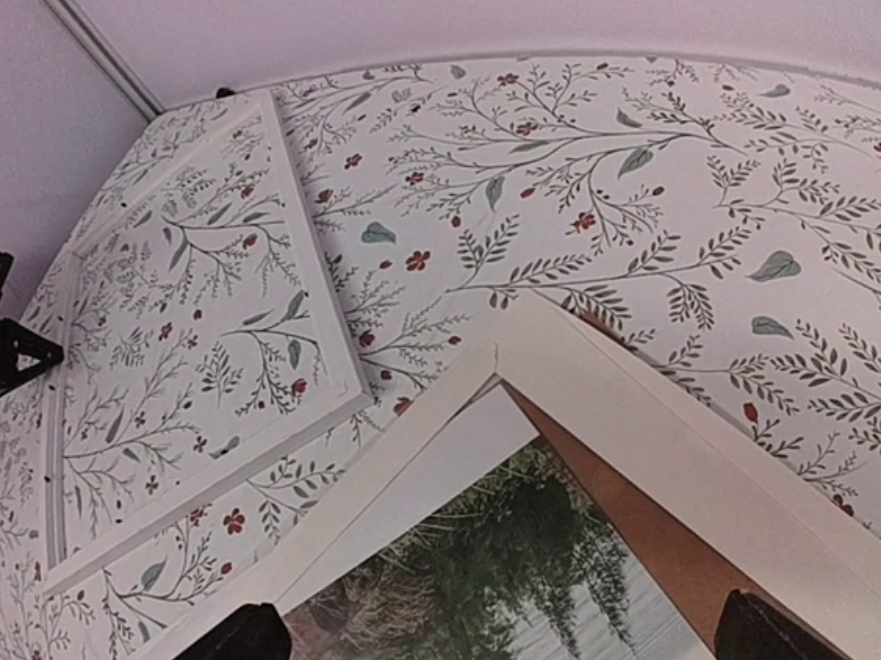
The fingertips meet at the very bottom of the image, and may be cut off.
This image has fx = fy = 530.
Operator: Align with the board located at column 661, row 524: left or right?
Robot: Confirmed: right.
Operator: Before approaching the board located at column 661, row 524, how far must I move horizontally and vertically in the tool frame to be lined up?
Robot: Move 75 mm to the right and 73 mm down.
